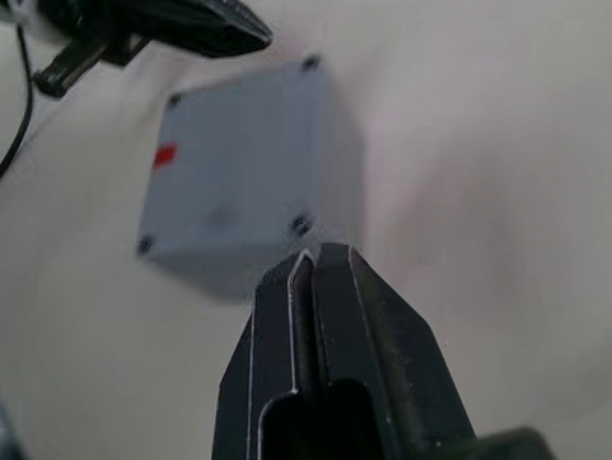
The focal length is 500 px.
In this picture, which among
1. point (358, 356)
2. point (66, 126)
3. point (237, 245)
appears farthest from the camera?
point (66, 126)

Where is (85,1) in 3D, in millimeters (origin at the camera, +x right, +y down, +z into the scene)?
(-98, -101, 219)

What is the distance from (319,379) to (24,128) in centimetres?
29.9

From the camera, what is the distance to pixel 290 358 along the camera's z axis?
6.8 centimetres

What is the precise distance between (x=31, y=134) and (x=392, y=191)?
22.4 cm

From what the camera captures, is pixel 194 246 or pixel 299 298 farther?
pixel 194 246

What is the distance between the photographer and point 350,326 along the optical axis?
0.225 ft

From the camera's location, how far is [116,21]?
224mm

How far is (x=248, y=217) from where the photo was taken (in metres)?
0.16

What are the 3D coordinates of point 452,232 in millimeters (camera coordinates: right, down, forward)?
(58, 1, 199)

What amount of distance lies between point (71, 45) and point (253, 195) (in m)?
0.12

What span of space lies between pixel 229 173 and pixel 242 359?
0.11m

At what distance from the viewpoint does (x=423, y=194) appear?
210 mm

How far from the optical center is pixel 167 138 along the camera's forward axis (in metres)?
0.19

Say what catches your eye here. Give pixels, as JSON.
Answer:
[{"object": "box", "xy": [246, 173]}]

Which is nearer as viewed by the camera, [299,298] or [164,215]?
[299,298]

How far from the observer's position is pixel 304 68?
183 millimetres

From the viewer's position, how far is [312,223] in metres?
0.15
